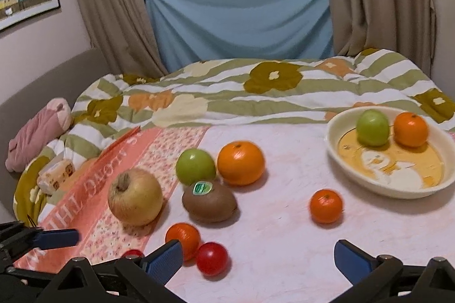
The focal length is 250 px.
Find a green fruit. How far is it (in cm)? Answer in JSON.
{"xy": [195, 164], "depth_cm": 29.7}
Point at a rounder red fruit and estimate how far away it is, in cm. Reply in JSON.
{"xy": [212, 257], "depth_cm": 22.1}
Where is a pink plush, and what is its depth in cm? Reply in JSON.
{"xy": [52, 121], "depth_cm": 75.4}
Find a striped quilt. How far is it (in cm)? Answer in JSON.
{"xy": [237, 91], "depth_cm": 96.2}
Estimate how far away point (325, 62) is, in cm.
108.1
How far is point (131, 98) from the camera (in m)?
1.001
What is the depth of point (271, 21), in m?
1.266
